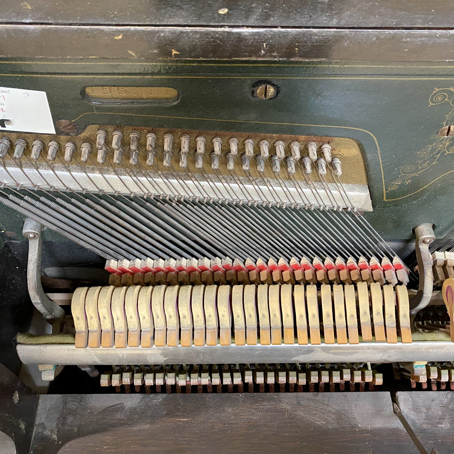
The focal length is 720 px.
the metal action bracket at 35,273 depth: 74.9 cm
